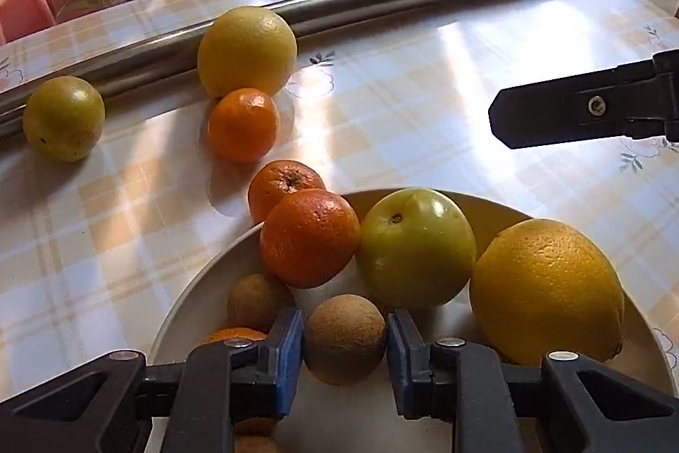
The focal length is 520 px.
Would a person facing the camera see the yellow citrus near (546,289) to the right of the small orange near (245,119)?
no
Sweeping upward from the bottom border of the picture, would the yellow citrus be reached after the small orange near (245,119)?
no
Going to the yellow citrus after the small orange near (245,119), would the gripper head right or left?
right
